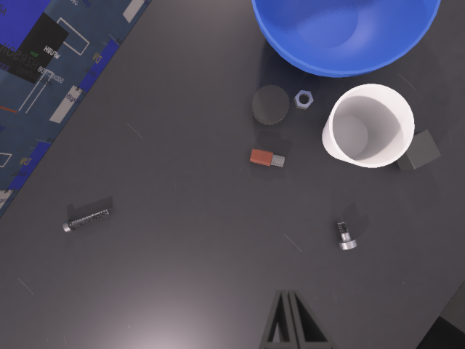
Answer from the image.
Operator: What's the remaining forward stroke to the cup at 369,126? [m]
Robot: About 0.270 m along the axis.
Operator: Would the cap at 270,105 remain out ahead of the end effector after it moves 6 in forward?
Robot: yes
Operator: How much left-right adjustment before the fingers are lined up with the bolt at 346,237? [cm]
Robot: Probably 11.0 cm right.
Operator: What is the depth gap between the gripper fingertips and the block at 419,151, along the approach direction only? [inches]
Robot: Roughly 9.2 in.
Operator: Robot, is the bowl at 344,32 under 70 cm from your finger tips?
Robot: yes
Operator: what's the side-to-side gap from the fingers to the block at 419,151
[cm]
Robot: Probably 18.3 cm right.
